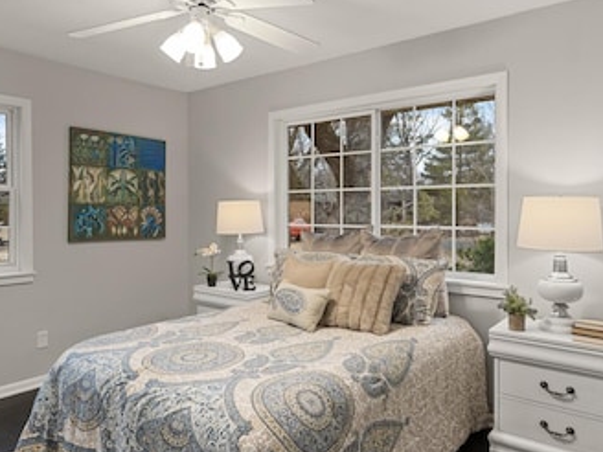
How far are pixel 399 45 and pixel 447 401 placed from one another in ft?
7.69

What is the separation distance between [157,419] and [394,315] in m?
1.50

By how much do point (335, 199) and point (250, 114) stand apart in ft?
3.62

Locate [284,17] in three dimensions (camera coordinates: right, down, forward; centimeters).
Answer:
(-11, -127, 304)

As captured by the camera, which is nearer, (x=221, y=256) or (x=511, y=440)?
(x=511, y=440)

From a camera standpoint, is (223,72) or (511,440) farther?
(223,72)

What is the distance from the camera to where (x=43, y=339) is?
379cm

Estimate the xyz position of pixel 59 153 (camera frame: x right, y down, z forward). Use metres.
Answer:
(-1.89, -0.56, 3.87)

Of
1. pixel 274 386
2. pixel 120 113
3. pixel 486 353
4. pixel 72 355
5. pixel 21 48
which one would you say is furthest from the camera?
pixel 120 113

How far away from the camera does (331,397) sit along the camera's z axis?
1801 mm

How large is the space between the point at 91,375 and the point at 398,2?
97.4 inches

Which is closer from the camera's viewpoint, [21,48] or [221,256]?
[21,48]

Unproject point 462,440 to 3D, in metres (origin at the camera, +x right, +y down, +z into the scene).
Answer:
(0.87, 1.16, 2.67)

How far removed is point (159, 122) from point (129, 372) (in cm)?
309

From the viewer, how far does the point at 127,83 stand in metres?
4.32

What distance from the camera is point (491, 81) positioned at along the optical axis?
3047 millimetres

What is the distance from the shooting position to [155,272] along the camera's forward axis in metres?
4.57

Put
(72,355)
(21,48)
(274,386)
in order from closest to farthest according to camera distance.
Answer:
(274,386)
(72,355)
(21,48)

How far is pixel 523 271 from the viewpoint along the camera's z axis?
295 centimetres

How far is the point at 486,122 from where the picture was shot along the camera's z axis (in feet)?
10.5

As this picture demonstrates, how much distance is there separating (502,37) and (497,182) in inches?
34.2

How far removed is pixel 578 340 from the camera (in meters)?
2.36

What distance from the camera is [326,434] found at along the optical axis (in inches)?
67.0
